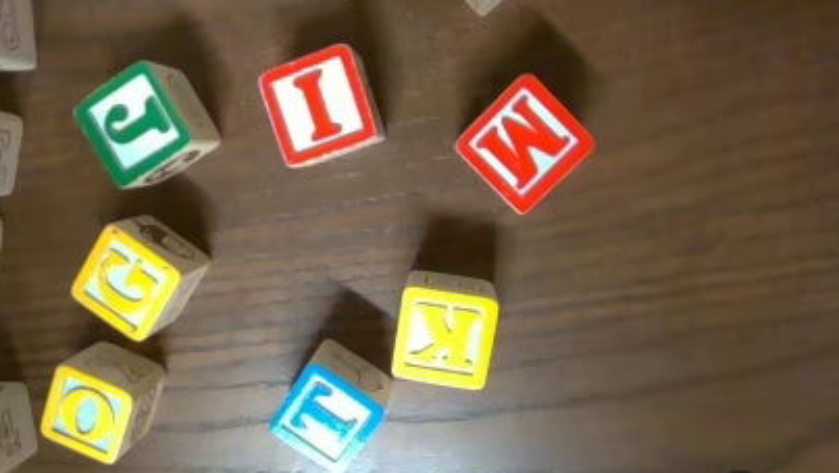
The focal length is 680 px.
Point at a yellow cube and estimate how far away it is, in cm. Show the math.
Pixel: (144, 267)
Edge pixels: (107, 322), (169, 231)
Size in the image = sqrt((169 - 107)^2 + (322 - 231)^2) = 110 px
True size: about 3.8 cm
Depth = focal length * true size / size in the image = 680 * 3.8 / 110 = 23.5 cm
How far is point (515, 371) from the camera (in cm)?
24.4
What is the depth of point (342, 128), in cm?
20.4
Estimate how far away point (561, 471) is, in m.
0.250
